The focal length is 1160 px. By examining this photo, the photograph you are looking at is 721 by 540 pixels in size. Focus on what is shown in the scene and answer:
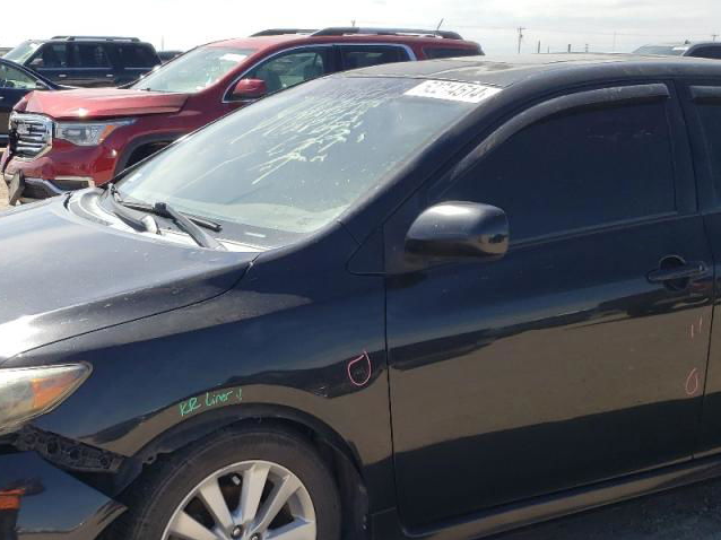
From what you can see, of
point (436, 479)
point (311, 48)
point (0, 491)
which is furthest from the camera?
point (311, 48)

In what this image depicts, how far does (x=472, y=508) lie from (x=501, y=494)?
109 mm

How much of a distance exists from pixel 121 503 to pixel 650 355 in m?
1.88

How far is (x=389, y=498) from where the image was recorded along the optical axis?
345 cm

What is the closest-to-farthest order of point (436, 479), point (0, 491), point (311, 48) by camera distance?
point (0, 491) < point (436, 479) < point (311, 48)

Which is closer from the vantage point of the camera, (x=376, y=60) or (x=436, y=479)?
(x=436, y=479)

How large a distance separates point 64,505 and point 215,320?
2.11ft

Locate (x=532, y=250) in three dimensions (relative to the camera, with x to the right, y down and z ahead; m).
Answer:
(0.55, -0.06, 3.71)

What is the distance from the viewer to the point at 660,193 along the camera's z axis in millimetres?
4042

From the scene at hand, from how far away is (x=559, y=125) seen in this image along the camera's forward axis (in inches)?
154

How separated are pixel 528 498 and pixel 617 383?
0.49 m

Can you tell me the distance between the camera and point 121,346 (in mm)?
3026

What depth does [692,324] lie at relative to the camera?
13.0 ft

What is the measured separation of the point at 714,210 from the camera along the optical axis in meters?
4.11

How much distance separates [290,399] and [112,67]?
2150 cm

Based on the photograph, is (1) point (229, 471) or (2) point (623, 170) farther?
(2) point (623, 170)

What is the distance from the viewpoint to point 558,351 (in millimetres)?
3699

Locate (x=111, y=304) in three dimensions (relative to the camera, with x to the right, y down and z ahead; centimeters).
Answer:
(-68, 9, 315)

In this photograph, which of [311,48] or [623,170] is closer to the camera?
[623,170]

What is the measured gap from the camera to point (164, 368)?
3.04 m

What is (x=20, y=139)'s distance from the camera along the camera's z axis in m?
10.6

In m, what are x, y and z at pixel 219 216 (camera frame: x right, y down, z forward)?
(-0.47, -0.18, 3.90)

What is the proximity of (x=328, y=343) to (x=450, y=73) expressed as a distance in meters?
1.40
